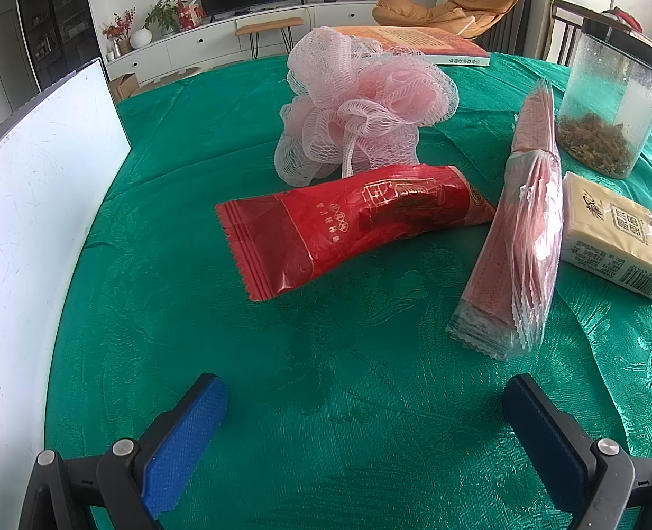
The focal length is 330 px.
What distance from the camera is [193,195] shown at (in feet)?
0.627

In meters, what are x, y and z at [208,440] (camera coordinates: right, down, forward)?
(-0.041, 0.058, 0.093)

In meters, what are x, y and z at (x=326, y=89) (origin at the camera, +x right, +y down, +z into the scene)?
(-0.002, -0.073, 0.122)

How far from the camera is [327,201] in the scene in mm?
108

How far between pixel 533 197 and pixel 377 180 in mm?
59

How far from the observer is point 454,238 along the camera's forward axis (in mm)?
149

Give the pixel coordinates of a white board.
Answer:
(5, 264)

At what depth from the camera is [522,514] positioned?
7.1 centimetres

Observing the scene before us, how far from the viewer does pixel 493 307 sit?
96 millimetres

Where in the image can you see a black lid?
(630, 45)

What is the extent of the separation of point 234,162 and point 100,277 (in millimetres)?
115

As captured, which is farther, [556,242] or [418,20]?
[418,20]

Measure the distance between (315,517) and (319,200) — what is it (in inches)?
4.16

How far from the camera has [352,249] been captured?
109 mm

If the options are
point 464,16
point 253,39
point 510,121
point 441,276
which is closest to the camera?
point 441,276

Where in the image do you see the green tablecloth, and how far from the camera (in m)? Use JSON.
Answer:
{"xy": [359, 447], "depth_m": 0.096}

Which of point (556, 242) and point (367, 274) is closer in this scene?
point (556, 242)

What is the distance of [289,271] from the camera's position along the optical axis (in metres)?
0.098

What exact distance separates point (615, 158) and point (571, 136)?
4.2cm

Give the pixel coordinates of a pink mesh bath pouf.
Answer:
[359, 98]

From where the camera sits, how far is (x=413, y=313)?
12.6cm

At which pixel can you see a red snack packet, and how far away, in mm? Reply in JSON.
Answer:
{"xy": [359, 220], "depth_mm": 108}

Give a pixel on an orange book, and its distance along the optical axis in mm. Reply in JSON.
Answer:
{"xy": [411, 43], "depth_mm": 321}
